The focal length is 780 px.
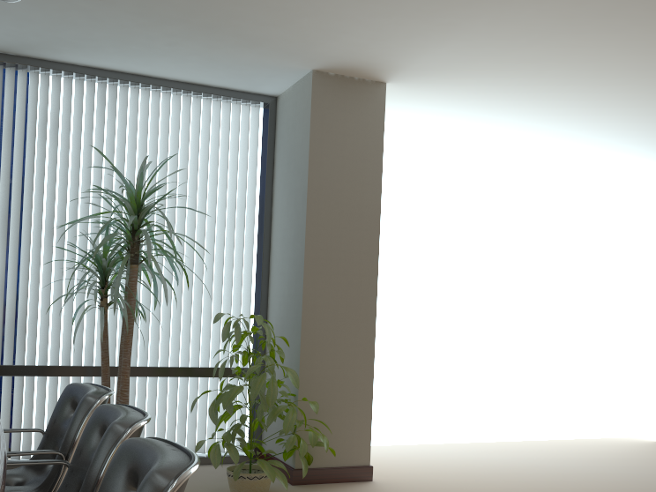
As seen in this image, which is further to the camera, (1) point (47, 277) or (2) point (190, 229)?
(2) point (190, 229)

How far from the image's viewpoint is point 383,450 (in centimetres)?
715

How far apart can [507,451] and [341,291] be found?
8.98ft

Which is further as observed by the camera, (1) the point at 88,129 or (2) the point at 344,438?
(1) the point at 88,129

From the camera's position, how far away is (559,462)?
682cm

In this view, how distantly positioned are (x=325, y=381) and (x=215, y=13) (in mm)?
2631

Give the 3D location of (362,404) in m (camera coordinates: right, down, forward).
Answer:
(0.26, 1.20, 5.81)

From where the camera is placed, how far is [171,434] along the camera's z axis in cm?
621

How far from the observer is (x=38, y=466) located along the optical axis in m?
3.82

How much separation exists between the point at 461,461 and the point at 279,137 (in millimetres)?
3204

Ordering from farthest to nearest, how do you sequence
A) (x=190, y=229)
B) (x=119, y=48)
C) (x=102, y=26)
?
(x=190, y=229)
(x=119, y=48)
(x=102, y=26)

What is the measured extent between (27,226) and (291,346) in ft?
7.08

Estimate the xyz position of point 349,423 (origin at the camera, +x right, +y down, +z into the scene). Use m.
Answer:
(0.16, 1.33, 5.76)

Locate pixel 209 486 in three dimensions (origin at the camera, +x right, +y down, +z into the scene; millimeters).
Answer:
(-840, 1702, 5445)

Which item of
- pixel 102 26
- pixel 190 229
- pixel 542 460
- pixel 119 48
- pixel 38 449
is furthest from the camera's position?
pixel 542 460

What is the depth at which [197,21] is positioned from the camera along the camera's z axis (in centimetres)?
500

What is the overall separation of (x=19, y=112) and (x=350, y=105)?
2.46 metres

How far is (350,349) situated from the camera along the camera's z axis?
5.80 metres

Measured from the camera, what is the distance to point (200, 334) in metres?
6.33

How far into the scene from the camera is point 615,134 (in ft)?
23.7

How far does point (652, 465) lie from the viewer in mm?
6798

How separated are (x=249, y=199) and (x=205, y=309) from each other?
992 millimetres

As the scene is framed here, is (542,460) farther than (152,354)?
Yes
